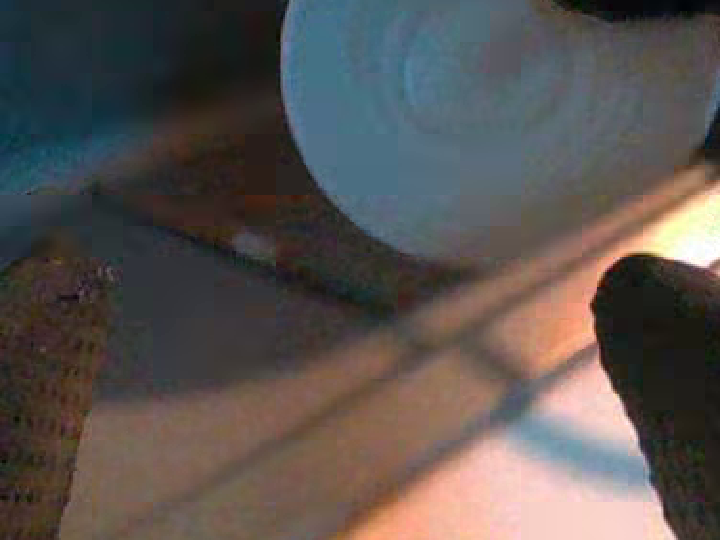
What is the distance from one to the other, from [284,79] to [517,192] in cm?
10.8

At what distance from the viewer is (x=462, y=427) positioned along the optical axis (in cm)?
17.2

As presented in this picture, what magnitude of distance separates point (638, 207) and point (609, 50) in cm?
9.8

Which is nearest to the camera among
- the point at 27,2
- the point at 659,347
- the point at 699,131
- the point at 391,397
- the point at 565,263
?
the point at 659,347

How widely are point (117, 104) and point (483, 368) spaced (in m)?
0.364

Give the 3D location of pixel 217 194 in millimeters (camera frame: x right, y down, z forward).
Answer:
(-94, -48, 494)

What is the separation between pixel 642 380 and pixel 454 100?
0.835ft

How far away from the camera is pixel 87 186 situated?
475 mm

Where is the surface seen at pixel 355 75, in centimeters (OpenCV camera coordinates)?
(-0.3, -8.1, 32.3)

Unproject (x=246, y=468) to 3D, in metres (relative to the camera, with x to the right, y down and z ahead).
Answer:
(-0.024, 0.041, 0.161)

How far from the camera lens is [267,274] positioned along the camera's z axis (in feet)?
1.483

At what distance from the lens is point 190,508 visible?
0.503 ft

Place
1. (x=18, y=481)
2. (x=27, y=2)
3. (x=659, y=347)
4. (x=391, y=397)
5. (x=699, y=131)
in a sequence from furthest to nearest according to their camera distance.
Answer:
(x=27, y=2)
(x=699, y=131)
(x=391, y=397)
(x=659, y=347)
(x=18, y=481)

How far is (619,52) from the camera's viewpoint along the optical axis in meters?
0.316

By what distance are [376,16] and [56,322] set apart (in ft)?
0.875

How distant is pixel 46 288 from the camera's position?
82mm

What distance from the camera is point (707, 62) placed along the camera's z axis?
11.62 inches

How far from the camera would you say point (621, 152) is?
31.7 cm

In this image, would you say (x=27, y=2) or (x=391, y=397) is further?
(x=27, y=2)

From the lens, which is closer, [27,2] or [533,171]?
[533,171]

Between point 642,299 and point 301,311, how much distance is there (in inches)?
13.54

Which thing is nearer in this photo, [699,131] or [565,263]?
[565,263]

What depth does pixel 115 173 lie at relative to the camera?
19.11 inches
